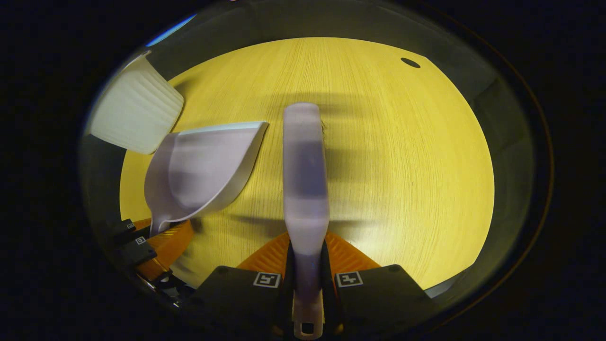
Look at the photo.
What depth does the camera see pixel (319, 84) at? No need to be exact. 22 centimeters.
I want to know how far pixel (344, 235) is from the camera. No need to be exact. 17 centimeters.
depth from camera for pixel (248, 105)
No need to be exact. 22 centimeters.
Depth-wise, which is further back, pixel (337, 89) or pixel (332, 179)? Pixel (337, 89).
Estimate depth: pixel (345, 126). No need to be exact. 20 centimeters.
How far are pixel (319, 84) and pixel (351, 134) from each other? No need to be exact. 13 centimeters.
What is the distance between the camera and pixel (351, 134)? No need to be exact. 19 centimeters.
